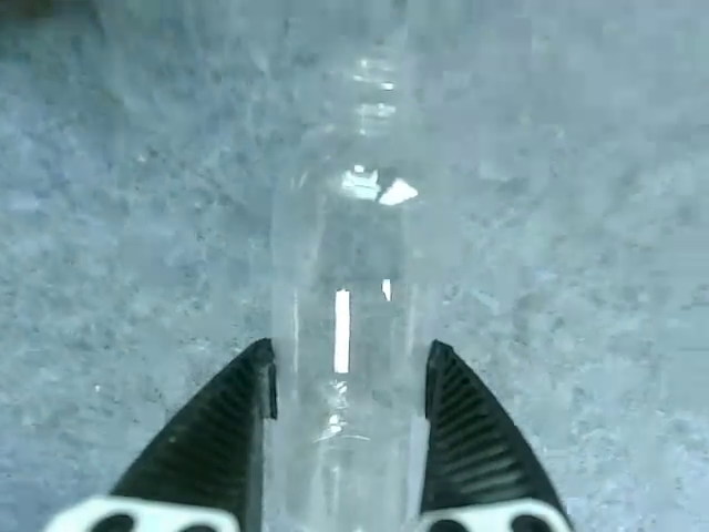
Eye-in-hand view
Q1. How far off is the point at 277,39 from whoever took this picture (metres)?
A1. roughly 0.124 m

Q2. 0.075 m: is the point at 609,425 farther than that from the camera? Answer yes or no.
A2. yes

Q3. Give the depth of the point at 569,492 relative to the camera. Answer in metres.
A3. roughly 0.166 m

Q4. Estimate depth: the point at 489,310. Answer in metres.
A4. roughly 0.146 m

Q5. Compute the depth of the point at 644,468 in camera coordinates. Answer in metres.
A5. roughly 0.163 m

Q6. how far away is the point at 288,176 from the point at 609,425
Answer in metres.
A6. roughly 0.125 m

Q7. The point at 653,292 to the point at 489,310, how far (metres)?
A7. roughly 0.048 m

